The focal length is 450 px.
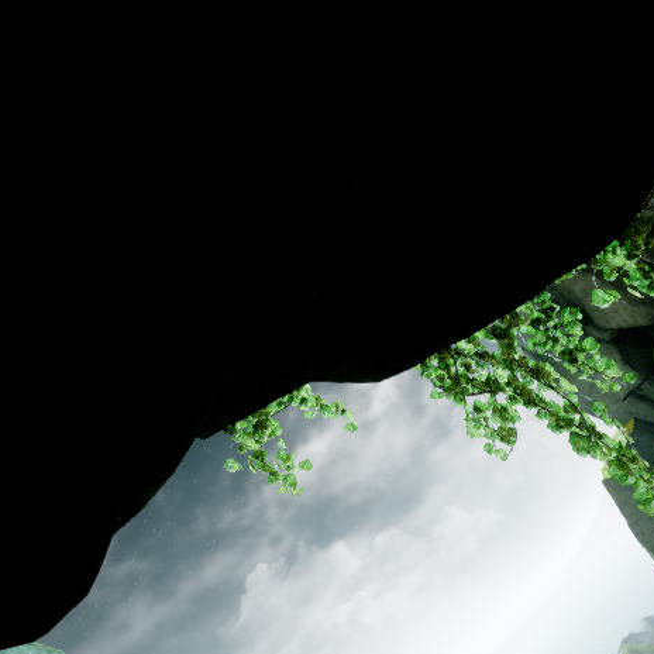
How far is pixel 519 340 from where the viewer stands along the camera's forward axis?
20090 mm

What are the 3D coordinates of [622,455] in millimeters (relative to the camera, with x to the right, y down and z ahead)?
(2593, 1163, 3982)

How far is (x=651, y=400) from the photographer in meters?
17.4

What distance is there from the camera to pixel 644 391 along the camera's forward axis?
1723 centimetres

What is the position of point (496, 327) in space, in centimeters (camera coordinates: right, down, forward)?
(182, 4, 493)

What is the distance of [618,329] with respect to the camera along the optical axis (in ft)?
53.5

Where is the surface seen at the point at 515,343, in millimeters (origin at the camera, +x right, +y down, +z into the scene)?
(1952, 203, 4769)

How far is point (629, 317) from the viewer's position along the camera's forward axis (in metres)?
15.3

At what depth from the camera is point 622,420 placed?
61.4ft

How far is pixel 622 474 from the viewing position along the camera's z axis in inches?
153

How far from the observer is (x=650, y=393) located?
674 inches

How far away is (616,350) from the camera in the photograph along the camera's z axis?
16722 mm
